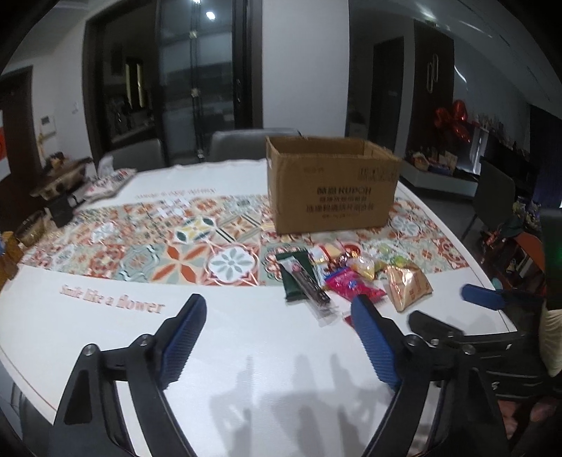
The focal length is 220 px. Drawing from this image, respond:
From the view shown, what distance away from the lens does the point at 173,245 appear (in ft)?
1.215

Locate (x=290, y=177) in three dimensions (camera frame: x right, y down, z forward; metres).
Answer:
(0.018, -0.094, 0.320)

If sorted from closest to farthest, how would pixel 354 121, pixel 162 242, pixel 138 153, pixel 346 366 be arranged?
1. pixel 346 366
2. pixel 162 242
3. pixel 138 153
4. pixel 354 121

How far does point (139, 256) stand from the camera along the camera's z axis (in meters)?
0.345

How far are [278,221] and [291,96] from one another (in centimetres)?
125.3

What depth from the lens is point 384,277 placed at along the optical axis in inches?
12.11

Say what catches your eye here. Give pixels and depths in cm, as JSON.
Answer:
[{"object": "white desk", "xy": [246, 352], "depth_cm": 22.2}]

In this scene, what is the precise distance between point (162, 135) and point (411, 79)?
8.810 ft

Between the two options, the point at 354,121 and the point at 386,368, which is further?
the point at 354,121

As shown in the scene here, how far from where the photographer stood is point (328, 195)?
0.349 metres

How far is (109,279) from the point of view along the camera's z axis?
294mm

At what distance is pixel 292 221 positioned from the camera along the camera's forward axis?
375 mm

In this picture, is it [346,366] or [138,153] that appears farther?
[138,153]

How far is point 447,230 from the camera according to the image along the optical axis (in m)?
0.406

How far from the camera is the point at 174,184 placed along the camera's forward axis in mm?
604

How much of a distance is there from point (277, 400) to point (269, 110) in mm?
1507

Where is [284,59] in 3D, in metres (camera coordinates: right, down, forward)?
(0.037, -1.163, 1.046)

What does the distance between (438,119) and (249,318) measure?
285.4 cm
